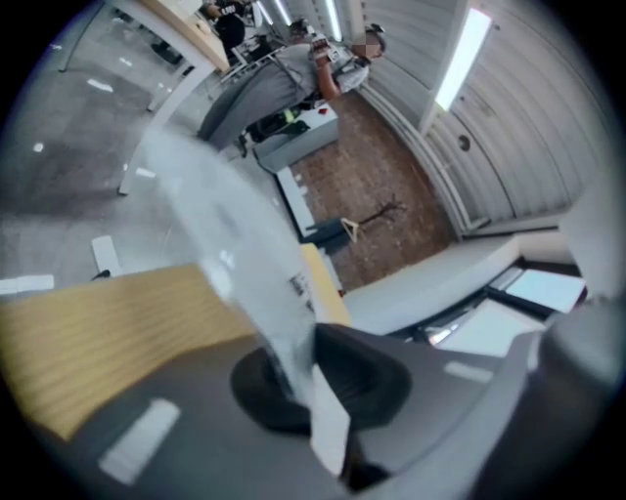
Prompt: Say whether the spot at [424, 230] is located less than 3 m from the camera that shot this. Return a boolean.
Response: true

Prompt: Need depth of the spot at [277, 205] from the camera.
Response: Judging by eye, the spot at [277, 205] is 2.3 m from the camera.

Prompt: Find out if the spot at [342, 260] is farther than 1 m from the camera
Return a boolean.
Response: true

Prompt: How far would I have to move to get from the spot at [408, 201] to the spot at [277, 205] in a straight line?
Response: Between the spot at [408, 201] and the spot at [277, 205], the distance is 2.1 m.

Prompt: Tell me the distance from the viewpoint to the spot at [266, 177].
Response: Judging by eye, the spot at [266, 177] is 2.3 m from the camera.

